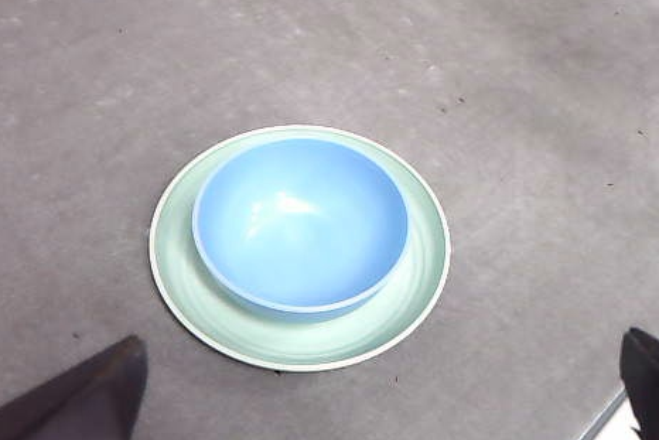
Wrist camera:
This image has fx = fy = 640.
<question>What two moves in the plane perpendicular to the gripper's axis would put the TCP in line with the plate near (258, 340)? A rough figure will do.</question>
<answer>left: 8 cm; down: 16 cm</answer>
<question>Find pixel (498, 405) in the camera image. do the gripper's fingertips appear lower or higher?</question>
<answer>higher</answer>
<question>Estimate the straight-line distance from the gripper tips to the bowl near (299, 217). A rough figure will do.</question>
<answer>36 cm</answer>
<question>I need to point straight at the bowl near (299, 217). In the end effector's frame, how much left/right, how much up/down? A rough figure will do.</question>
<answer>left: 7 cm; down: 11 cm</answer>
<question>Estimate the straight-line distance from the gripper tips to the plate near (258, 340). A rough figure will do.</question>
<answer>30 cm</answer>
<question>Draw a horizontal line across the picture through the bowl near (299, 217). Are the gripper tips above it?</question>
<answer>no</answer>
